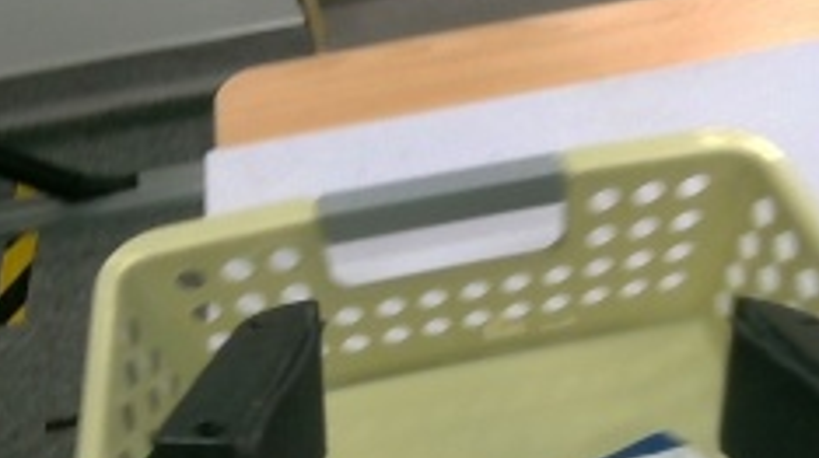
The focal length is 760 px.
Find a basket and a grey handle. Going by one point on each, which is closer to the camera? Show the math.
Basket: pixel (512, 361), depth ≈ 29.2 cm
Grey handle: pixel (411, 204), depth ≈ 23.6 cm
Comparison: 23.6 < 29.2
Closer to the camera: grey handle
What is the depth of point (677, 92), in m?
0.384
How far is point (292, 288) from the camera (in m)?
0.251
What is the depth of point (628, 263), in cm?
27.4
